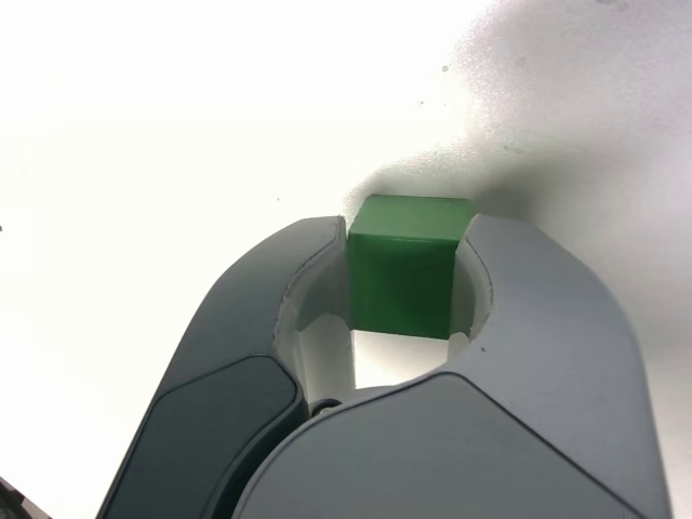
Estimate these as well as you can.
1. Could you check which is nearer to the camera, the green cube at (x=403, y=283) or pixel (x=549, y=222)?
the green cube at (x=403, y=283)
